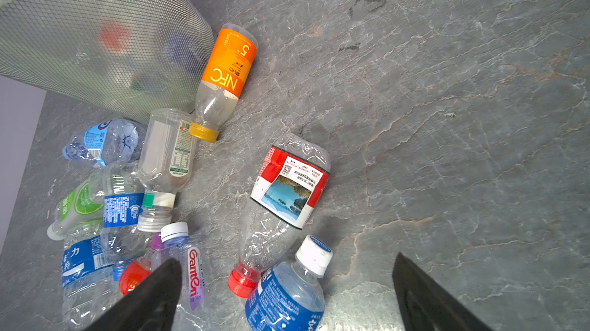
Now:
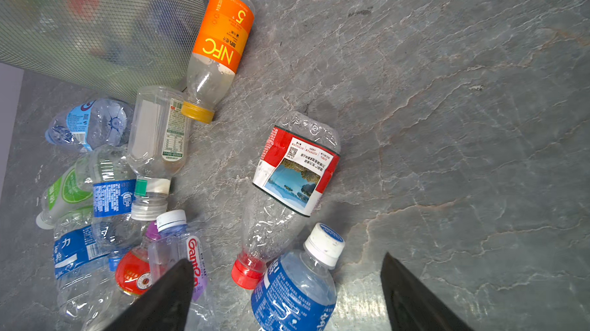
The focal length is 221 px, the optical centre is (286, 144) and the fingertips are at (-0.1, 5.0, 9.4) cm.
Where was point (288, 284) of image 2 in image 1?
[279, 290]
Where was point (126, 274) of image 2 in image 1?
[129, 282]
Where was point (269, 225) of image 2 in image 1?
[263, 236]
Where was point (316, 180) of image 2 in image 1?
[307, 195]
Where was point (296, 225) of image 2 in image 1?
[289, 236]
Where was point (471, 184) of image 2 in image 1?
[447, 201]
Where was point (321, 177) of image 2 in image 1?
[312, 193]
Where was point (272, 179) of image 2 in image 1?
[268, 193]
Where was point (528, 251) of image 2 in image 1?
[500, 264]
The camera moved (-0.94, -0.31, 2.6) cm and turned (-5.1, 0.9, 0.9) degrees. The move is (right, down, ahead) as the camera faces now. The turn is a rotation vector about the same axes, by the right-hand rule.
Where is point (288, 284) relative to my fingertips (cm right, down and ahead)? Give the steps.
Match in image 1: (279, 290)
Lens distortion: small
Corrected for the turn = (279, 290) rotated by (5.1, -0.9, -0.9) degrees = (278, 263)
Disparity in y = 263 − 284 = -21 px
Pixels from centre = 263 − 144 = 119 px
Depth = (focal length × move down − pixels from centre × move ahead) ÷ disparity = (221 × (-0.31) − 119 × 2.6) ÷ (-21) = (-68.51 − 309.4) ÷ (-21) = -377.91 ÷ (-21) = 18.0 cm
Right of the camera ≈ 0.1 cm
Down from the camera ≈ 10.7 cm
From the fingertips = (right, down, depth) − fingertips = (0.1, 10.7, 18.0) − (-0.1, 5.0, 9.4) = (0.2, 5.7, 8.6) cm
Would closing now pinch that exact spot? no
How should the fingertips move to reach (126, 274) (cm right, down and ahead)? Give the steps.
Match in image 1: (129, 282)
Lens distortion: small
Corrected for the turn = (129, 282) rotated by (5.1, -0.9, -0.9) degrees = (134, 260)
Disparity in y = 260 − 274 = -14 px
Pixels from centre = 260 − 144 = 116 px
Depth = (focal length × move down − pixels from centre × move ahead) ÷ disparity = (221 × (-0.31) − 116 × 2.6) ÷ (-14) = (-68.51 − 301.6) ÷ (-14) = -370.11 ÷ (-14) = 26.4 cm
Right of the camera ≈ -19.3 cm
Down from the camera ≈ 14.5 cm
From the fingertips = (right, down, depth) − fingertips = (-19.3, 14.5, 26.4) − (-0.1, 5.0, 9.4) = (-19.2, 9.5, 17.0) cm
Would closing now pinch that exact spot? no
